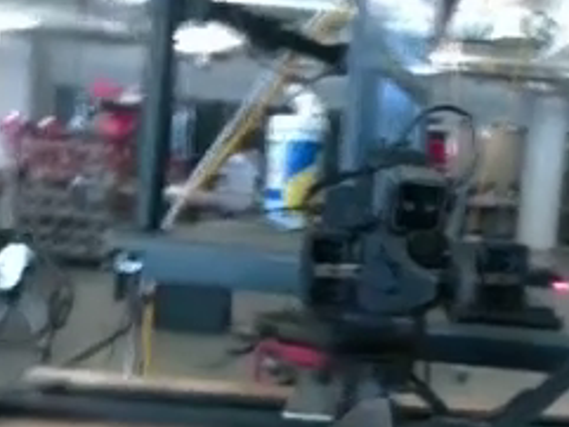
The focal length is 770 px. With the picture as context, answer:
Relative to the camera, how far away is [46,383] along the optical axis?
26.16 inches

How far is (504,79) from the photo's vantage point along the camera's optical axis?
3.598m

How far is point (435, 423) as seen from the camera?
1.930 feet

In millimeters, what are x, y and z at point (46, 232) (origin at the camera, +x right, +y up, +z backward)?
(-1061, -100, -3734)

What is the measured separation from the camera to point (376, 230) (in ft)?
1.983

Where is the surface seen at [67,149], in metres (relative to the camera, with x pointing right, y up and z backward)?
(-0.955, 0.273, -3.732)

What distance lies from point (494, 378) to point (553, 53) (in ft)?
11.136

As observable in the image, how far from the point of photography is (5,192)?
3.767m

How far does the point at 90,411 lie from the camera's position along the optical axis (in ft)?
1.993

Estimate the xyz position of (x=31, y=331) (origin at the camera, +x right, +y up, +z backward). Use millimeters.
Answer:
(-1049, -510, -3428)

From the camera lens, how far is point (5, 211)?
12.376 ft

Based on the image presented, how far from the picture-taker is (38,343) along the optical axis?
3.222 m

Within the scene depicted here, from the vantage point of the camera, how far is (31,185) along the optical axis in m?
3.746

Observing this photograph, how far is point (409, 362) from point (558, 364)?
0.163m
